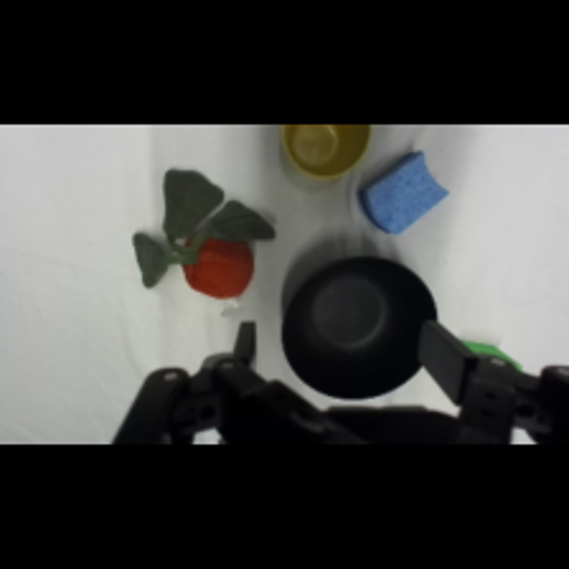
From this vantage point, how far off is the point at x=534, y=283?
Roughly 403 mm.
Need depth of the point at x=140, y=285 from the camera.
Its depth is about 394 mm.
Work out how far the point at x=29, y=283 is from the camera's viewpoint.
Somewhere near 390 mm.
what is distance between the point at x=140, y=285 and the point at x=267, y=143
235 mm or so.
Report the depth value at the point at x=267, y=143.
I'd estimate 346 mm.
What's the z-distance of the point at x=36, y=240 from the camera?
Estimated at 374 mm.
